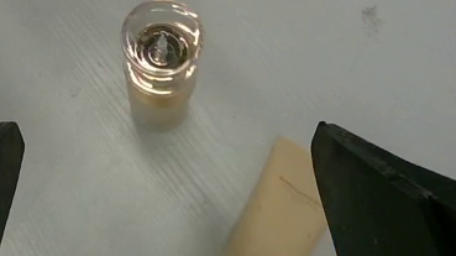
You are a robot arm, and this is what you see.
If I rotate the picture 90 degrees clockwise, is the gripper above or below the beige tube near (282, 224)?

above

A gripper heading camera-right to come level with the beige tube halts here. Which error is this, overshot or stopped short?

stopped short

